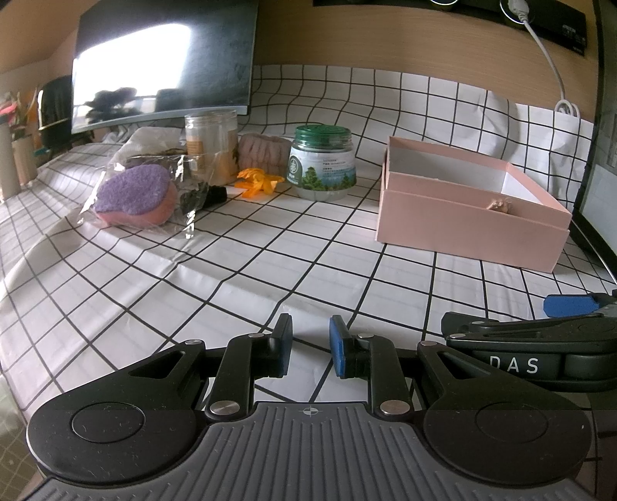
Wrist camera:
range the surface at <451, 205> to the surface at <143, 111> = 0.624m
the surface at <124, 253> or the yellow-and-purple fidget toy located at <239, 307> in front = no yellow-and-purple fidget toy in this image
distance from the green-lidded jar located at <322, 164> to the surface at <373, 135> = 0.177m
